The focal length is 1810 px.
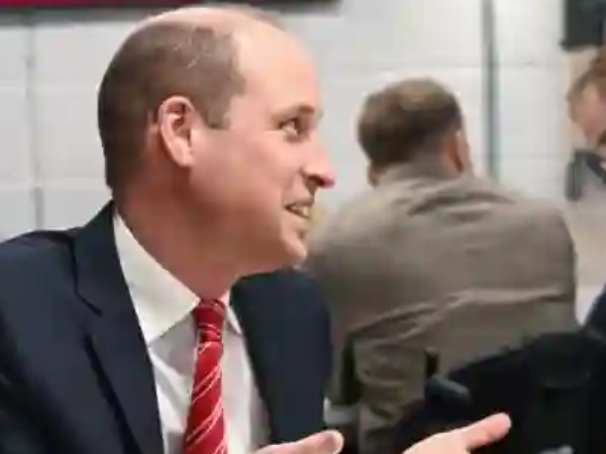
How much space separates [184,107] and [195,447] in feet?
1.09

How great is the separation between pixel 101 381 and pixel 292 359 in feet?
0.89

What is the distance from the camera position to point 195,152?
1753 millimetres

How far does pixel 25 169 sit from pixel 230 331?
9.52 ft

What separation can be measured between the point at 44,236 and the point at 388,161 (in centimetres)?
239

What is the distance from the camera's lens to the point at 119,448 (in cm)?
170

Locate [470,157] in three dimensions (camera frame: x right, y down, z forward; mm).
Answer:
(435, -182, 4746)

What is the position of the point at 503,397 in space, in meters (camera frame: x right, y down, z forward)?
(0.42, 0.35, 3.79)

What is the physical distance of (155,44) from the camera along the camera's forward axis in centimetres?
178

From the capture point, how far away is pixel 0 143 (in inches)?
185

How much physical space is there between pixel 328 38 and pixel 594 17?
0.74 m

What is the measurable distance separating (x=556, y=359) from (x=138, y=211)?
2128 millimetres

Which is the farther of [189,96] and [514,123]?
[514,123]

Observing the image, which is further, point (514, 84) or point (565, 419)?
point (514, 84)

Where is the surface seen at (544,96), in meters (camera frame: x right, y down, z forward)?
(0.67, -0.36, 5.05)

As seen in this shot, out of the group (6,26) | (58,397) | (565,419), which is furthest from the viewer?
(6,26)

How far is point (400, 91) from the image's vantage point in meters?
4.37

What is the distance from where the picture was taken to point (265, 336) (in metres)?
1.92

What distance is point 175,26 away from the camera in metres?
1.79

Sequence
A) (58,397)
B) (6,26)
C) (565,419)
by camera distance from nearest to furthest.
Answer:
(58,397) → (565,419) → (6,26)

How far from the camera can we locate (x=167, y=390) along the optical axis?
180cm

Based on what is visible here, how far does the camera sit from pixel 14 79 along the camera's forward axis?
4693 millimetres

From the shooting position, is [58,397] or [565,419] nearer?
[58,397]
